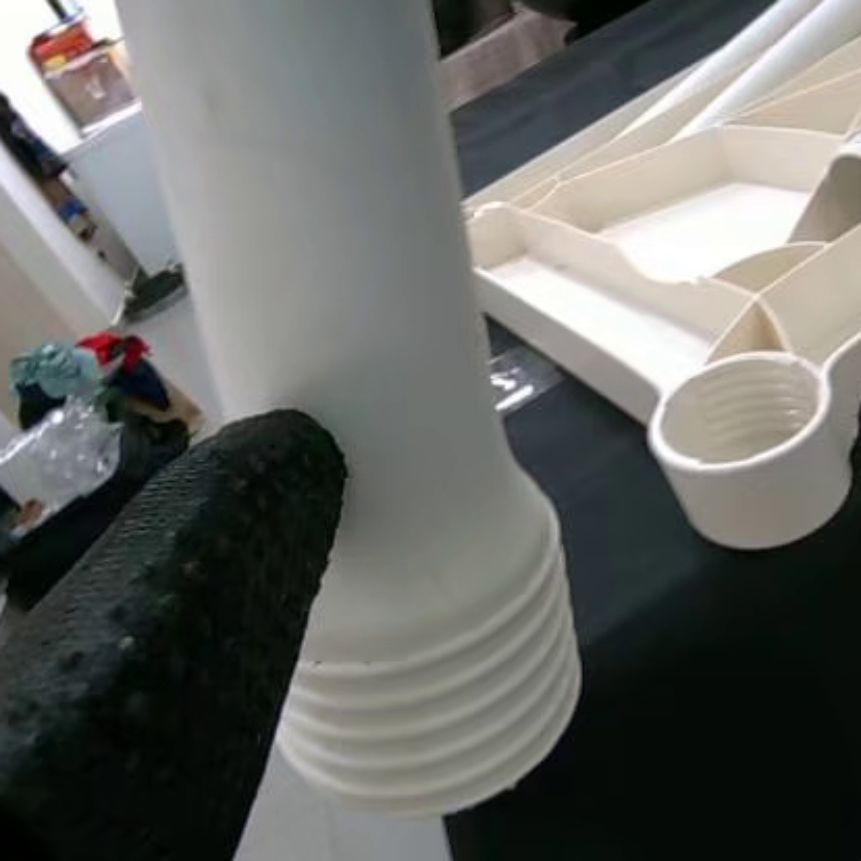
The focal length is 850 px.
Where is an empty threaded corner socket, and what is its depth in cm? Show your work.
Location: (737, 431)
Opposite edges: (716, 365), (802, 538)
Size in pixels = sqrt((802 - 716)**2 + (538 - 365)**2) = 193 px
True size ~ 5.5 cm
Depth = focal length * true size / size in pixels = 850 * 5.5 / 193 = 24.2 cm
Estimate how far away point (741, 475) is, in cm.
21.9
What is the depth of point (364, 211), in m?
0.100
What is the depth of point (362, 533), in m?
0.113
